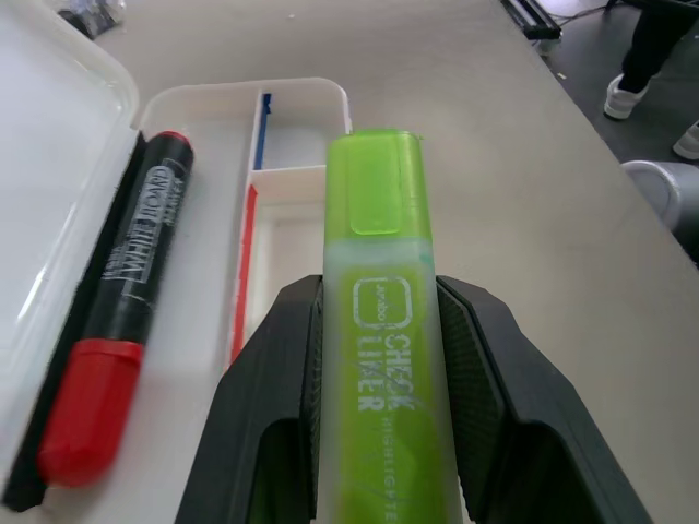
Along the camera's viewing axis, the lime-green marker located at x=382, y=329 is 0.082 meters out.
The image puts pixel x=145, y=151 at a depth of 0.166 meters.
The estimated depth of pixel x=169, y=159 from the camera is 0.160 meters.
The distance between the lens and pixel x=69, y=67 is 0.169 meters.
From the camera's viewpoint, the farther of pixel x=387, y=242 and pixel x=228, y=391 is pixel x=387, y=242.
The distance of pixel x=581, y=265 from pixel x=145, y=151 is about 0.163 meters.
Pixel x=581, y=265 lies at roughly 0.141 meters from the camera.
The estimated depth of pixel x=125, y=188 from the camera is 0.151 meters.
